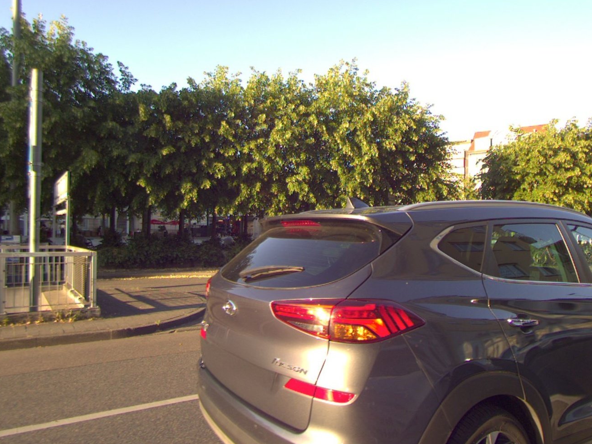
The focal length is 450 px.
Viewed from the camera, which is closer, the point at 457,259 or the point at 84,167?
the point at 457,259

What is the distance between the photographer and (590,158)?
73.7ft

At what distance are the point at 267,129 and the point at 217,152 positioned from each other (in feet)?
8.52

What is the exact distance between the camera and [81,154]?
48.3 feet

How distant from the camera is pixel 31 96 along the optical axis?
288 inches

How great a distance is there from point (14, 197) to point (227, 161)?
23.6 ft

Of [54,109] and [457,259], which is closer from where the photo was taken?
[457,259]

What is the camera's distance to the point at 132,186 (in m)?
16.2

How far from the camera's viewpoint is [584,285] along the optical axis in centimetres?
265

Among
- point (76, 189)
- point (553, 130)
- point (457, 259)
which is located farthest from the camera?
point (553, 130)

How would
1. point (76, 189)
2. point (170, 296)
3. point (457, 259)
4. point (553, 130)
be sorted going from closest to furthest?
point (457, 259) → point (170, 296) → point (76, 189) → point (553, 130)

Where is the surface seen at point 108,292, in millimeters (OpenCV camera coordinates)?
(-4209, 1515, 9917)

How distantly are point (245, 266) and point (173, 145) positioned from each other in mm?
15033

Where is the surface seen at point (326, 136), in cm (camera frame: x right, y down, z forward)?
(119, -323, 1767)

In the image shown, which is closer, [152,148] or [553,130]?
[152,148]

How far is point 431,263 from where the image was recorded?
202cm

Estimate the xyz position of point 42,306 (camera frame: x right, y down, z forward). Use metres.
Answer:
(-5.11, 1.63, 8.88)

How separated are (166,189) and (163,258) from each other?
99.8 inches

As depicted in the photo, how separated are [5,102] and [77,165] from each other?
8.50 ft

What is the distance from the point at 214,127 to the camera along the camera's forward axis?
16501 mm

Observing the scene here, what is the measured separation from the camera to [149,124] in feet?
51.0

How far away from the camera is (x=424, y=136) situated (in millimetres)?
19484

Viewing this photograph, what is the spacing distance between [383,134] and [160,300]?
491 inches
